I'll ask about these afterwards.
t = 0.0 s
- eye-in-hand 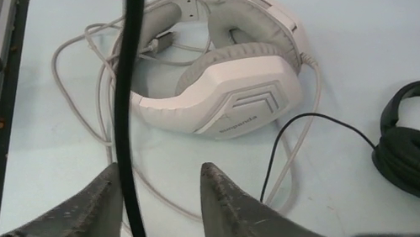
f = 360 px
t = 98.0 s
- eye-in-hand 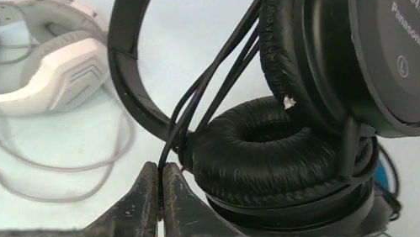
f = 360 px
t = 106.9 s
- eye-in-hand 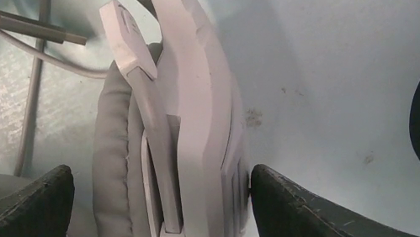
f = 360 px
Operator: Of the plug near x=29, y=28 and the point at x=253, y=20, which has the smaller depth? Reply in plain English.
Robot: Closer: the plug near x=29, y=28
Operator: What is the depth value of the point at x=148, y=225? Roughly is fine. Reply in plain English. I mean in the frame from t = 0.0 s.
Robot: Around 13 inches.
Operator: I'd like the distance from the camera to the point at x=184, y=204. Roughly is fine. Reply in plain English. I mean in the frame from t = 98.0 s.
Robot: Roughly 4 inches.
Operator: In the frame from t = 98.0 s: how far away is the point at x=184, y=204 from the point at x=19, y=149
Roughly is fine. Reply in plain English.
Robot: Estimated: 15 inches.
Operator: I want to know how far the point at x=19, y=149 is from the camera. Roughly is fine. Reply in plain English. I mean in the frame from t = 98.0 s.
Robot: Approximately 16 inches.
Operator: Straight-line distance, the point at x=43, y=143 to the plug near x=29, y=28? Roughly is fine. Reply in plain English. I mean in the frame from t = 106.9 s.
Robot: My estimate is 3 inches.
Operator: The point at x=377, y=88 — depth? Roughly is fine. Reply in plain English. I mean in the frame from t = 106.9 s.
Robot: It's 8 inches away.
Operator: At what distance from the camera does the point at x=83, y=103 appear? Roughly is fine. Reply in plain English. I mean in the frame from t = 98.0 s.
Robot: It's roughly 19 inches from the lens.
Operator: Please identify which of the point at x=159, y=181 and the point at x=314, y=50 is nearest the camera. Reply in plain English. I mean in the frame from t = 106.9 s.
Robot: the point at x=159, y=181
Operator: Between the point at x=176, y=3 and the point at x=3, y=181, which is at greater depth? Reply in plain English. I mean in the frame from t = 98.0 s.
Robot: My answer is the point at x=176, y=3.
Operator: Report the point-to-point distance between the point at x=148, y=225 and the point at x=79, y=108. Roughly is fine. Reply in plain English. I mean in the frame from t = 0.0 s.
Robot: Straight line: 6 inches.
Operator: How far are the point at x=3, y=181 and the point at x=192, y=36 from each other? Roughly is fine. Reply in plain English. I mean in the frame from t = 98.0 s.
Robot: Around 15 inches, point to point.
